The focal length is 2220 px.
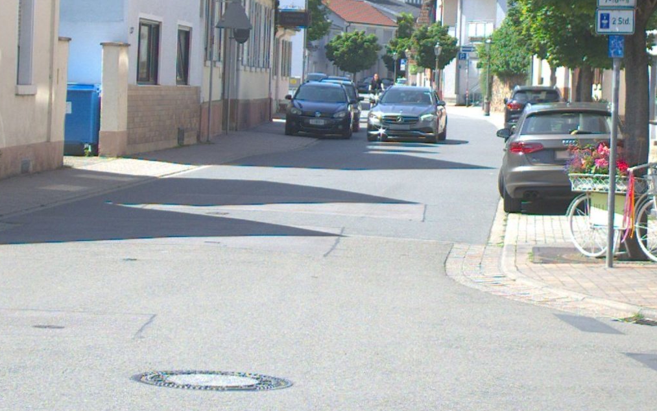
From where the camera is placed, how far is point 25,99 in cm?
3117

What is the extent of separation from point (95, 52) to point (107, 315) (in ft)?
87.7

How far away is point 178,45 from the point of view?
44.1 m

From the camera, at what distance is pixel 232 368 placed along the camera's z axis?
11477 mm

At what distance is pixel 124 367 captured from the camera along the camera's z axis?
37.3 ft

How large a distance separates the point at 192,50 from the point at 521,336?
103ft

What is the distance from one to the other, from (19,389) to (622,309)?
26.9 feet

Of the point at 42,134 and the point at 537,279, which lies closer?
the point at 537,279

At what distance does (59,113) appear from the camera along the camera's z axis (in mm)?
33319

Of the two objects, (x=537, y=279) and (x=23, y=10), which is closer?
(x=537, y=279)

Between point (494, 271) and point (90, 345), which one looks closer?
point (90, 345)

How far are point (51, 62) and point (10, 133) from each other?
8.79ft

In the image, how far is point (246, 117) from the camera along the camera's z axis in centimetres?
5905

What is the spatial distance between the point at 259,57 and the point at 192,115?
1352cm

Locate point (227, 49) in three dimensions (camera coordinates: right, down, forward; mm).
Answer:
(-2347, -3591, 51451)

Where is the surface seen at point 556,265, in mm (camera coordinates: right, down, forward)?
(2128, 549, 20792)

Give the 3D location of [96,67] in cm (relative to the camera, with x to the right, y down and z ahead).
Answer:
(-425, -252, 4072)

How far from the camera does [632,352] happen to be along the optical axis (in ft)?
45.7

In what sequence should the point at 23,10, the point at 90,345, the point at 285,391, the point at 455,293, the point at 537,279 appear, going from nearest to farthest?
the point at 285,391
the point at 90,345
the point at 455,293
the point at 537,279
the point at 23,10

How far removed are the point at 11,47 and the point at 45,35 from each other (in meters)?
2.42

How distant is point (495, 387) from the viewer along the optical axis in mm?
11258

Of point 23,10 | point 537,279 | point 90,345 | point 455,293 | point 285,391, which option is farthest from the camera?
point 23,10

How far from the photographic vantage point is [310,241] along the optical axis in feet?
74.1
